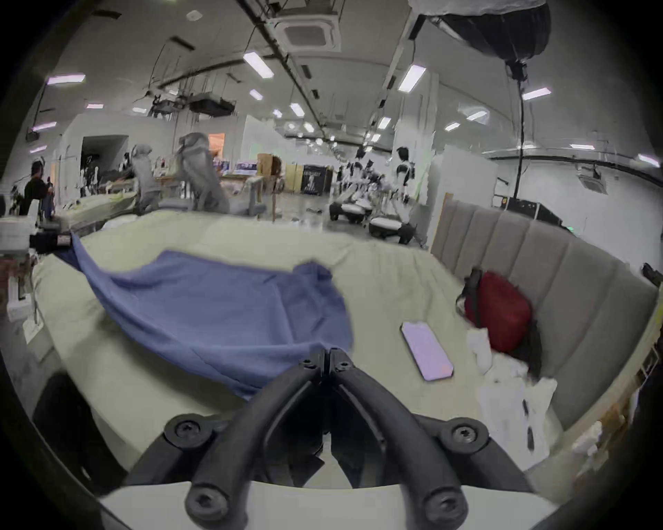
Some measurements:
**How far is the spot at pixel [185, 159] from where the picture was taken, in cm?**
89.4 cm

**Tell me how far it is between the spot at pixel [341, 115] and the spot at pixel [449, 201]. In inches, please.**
309.1 in

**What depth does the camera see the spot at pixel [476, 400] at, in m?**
0.238 m

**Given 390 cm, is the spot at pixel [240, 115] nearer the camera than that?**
nope

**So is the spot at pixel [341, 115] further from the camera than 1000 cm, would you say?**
nope

